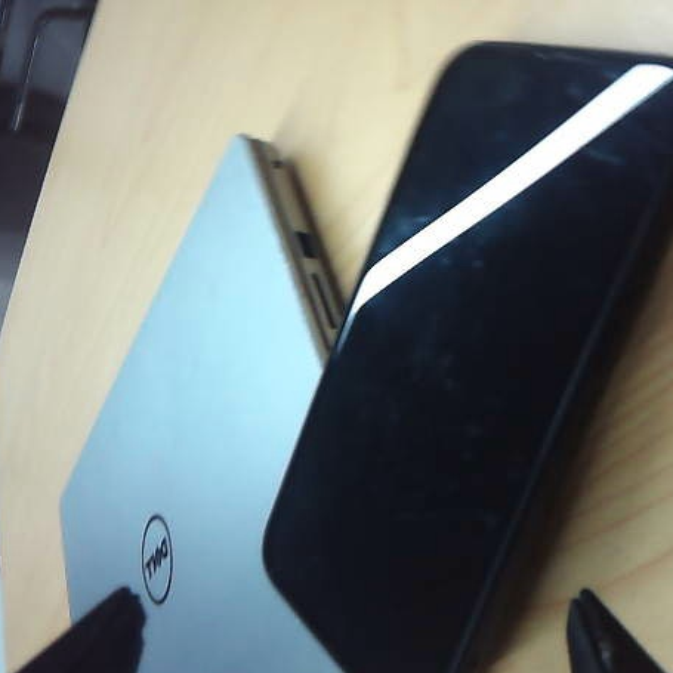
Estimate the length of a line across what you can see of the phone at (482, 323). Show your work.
Real span ≈ 16.1 cm
Edge pixels: (339, 663), (598, 51)
Span in pixels = √((598 − 339)² + (663 − 51)²) = 665 px
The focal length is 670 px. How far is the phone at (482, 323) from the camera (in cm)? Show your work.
Distance from the camera = focal length × real span / span in pixels = 670 × 16.1 / 665 = 16.2 cm
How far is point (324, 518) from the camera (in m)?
0.188
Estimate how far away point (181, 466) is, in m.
0.297
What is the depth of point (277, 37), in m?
0.302
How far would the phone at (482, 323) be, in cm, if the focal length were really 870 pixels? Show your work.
Distance from the camera = focal length × real span / span in pixels = 870 × 16.1 / 665 = 21.1 cm
